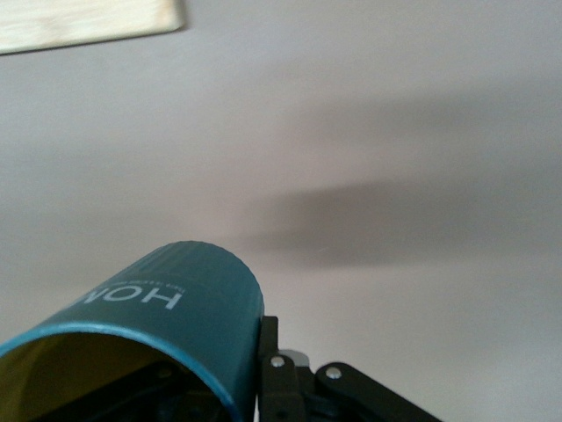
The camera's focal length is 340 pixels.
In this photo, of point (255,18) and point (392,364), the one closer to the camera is point (255,18).
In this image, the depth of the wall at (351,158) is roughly thirty centimetres.
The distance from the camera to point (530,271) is thirty-two centimetres.
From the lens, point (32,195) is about thirty-four centimetres away.
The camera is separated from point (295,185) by thirty-one centimetres.
